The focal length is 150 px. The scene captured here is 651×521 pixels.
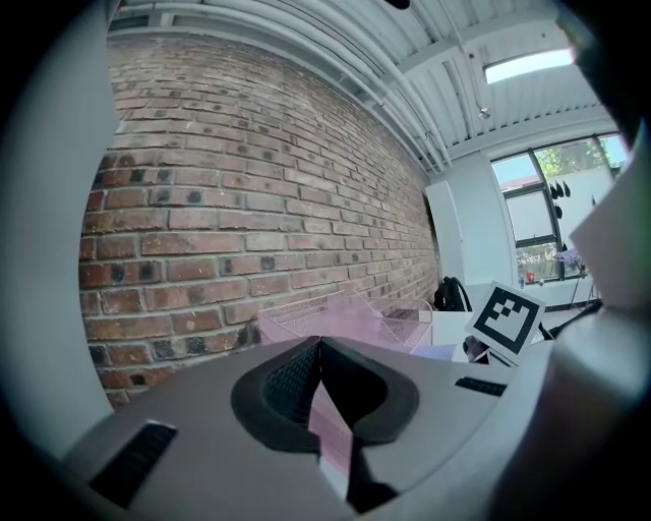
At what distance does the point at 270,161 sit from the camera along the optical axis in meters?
0.434

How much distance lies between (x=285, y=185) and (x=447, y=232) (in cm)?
174.4

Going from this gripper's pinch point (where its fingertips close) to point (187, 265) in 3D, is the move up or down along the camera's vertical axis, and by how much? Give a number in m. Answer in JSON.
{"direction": "up", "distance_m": 0.042}

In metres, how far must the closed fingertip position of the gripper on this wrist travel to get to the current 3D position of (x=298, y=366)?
0.044

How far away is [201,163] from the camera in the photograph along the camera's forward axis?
304mm

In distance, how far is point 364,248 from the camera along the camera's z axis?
0.679 m

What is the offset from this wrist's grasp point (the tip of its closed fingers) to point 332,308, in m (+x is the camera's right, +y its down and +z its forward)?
(0.019, 0.113, 0.399)

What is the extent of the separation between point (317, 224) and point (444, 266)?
65.21 inches

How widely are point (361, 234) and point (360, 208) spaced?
13.5 cm

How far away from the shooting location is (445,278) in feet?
3.557

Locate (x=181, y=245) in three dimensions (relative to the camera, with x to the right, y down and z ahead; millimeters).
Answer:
(-321, -32, 272)

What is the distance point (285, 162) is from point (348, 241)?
0.380 metres

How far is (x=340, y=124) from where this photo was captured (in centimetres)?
72.6

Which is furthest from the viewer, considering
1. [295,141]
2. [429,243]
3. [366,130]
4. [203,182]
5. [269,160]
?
[429,243]

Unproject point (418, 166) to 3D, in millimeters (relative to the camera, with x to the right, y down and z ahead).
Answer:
(1414, -1410, 1888)

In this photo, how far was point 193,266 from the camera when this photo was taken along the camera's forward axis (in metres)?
0.286

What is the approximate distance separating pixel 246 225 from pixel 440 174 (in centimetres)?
313.3

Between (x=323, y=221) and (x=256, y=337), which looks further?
(x=323, y=221)

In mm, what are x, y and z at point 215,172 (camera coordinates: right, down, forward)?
(-292, -235, 328)

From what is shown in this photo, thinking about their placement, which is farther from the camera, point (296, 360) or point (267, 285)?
point (267, 285)

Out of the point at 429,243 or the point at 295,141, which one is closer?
the point at 295,141

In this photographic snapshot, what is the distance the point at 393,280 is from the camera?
2.696ft

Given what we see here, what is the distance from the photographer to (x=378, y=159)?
955 mm

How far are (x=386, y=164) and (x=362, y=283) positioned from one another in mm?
966

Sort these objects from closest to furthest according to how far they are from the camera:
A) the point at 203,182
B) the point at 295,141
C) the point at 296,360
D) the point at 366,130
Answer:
the point at 296,360 < the point at 203,182 < the point at 295,141 < the point at 366,130

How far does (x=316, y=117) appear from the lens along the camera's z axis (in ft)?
1.997

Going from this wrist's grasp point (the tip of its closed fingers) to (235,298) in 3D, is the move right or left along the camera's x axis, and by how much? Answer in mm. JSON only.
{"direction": "left", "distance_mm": 223}
